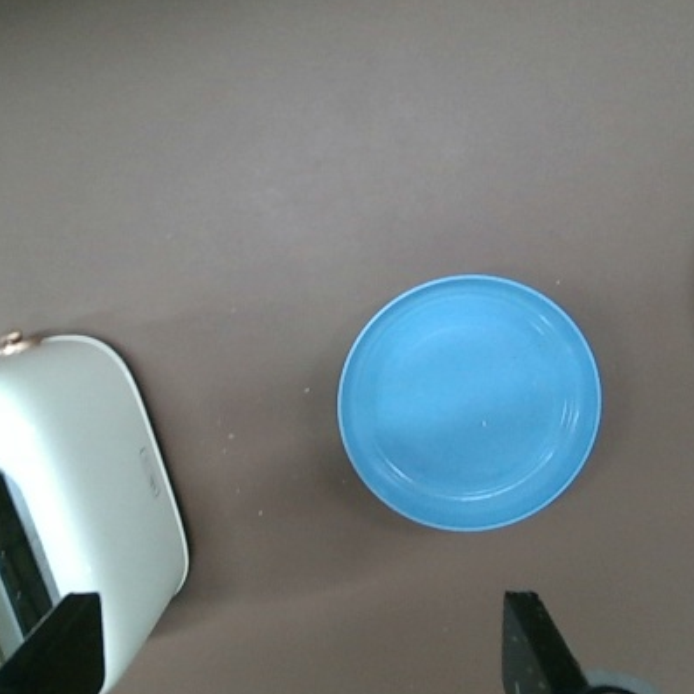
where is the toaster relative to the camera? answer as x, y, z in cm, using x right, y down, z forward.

-18.3, 5.4, 38.8

